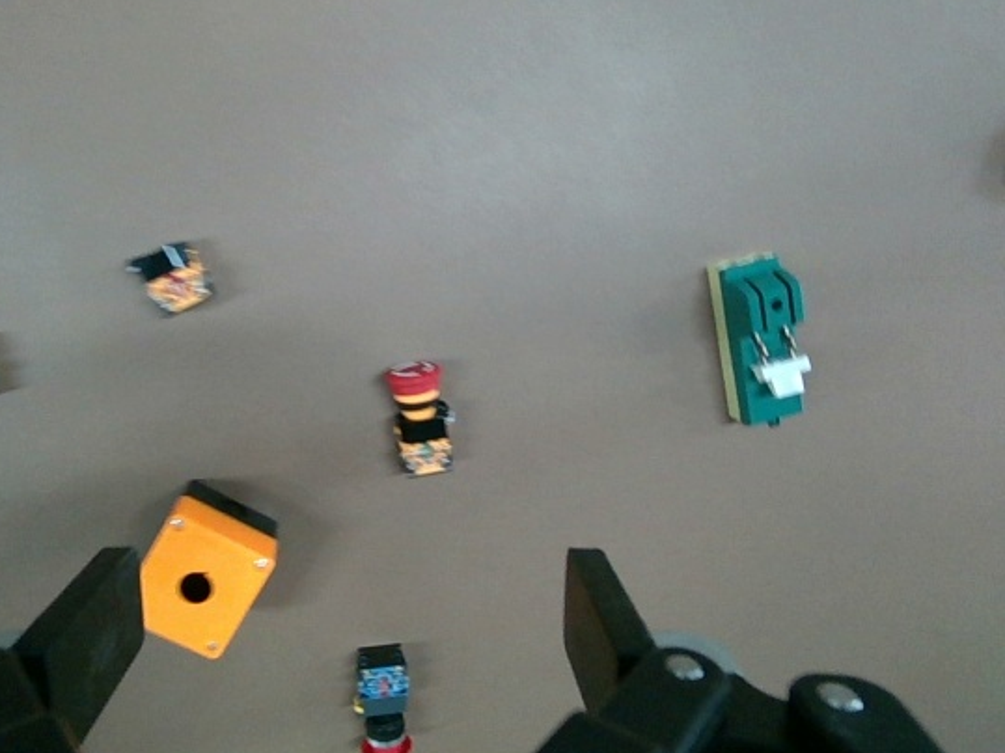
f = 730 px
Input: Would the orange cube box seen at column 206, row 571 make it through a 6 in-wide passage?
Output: yes
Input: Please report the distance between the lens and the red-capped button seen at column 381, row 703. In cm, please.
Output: 52.4 cm
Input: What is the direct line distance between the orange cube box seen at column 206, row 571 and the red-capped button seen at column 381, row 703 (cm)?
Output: 17.4 cm
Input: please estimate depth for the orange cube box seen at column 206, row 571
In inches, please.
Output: 18.0 in
